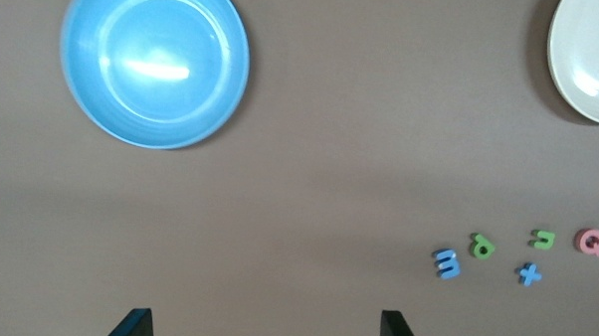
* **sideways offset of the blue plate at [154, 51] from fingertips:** 14.5 cm to the left
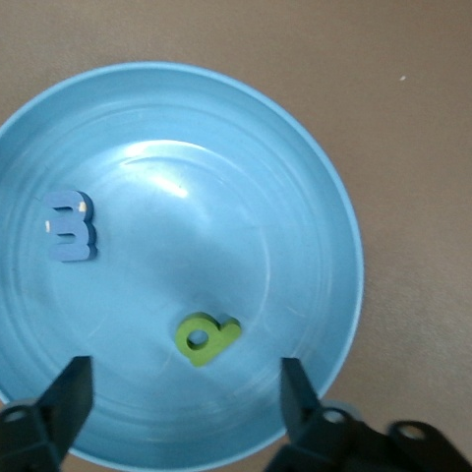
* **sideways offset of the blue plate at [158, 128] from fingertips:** 1.5 cm to the left
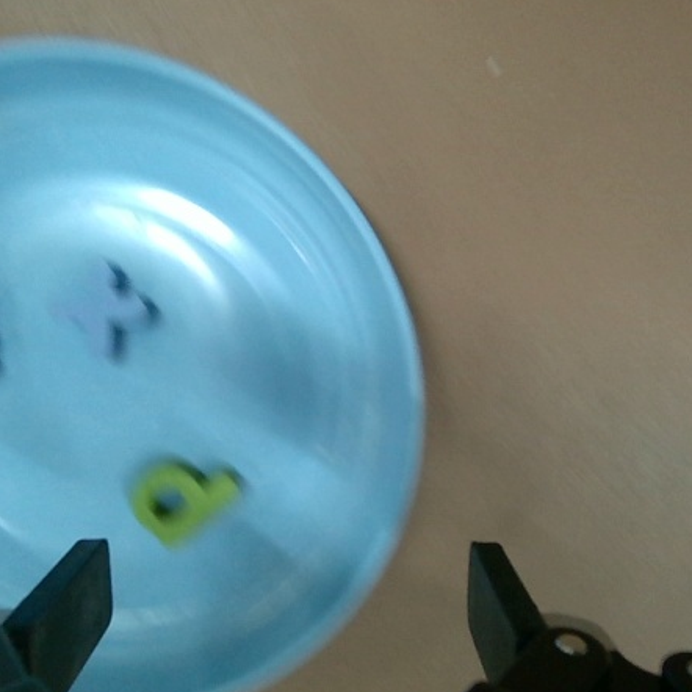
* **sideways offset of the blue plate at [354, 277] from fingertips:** 1.8 cm to the right
